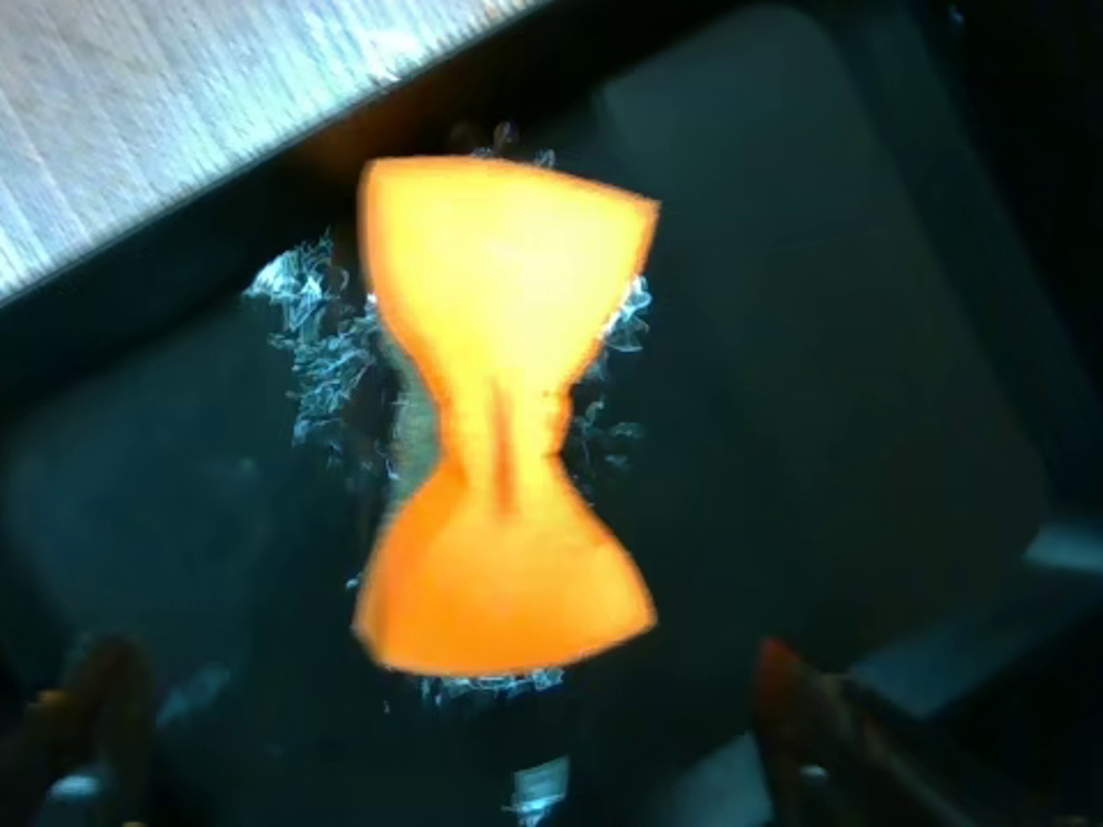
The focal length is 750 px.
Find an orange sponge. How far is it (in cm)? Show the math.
Position in the image: (504, 593)
Endpoints: (504, 672), (507, 162)
Apparent size = sqrt((507 - 504)**2 + (672 - 162)**2) = 510 px
True size ~ 9.0 cm
Distance = focal length * true size / apparent size = 750 * 9.0 / 510 = 13.2 cm
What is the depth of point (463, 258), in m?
0.126
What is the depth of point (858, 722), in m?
0.070
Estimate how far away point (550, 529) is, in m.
0.132
